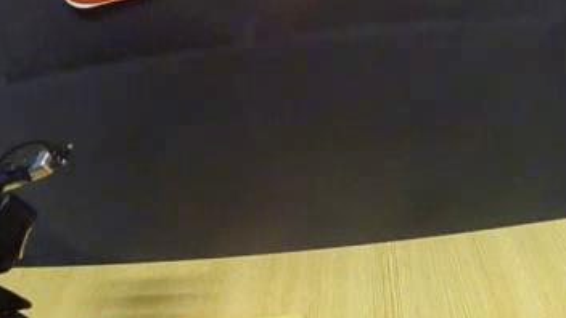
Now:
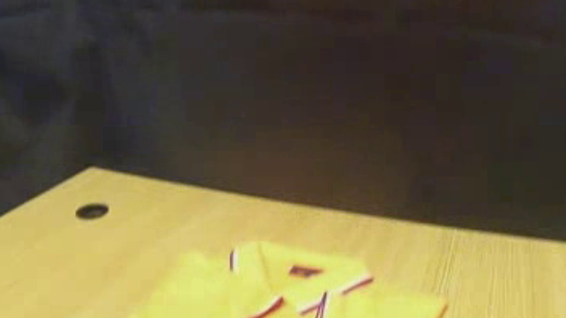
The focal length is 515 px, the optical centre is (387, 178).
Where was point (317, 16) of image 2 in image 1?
[163, 54]
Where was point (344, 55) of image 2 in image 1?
[206, 88]
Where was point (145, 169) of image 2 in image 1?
[38, 257]
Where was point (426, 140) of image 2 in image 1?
[330, 160]
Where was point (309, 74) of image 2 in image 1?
[173, 119]
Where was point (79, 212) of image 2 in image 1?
out of view
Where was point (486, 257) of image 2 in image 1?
[436, 271]
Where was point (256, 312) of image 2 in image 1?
out of view
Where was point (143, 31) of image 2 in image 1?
out of view
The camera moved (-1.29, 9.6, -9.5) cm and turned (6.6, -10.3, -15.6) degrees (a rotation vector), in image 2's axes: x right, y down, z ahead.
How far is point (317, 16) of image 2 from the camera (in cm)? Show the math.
Same point in image 1: (163, 54)
Lens distortion: too large to triangulate
Estimated depth: about 60.4 cm
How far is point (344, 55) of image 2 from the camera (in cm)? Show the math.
Same point in image 1: (206, 88)
Lens distortion: too large to triangulate
Estimated depth: about 62.5 cm
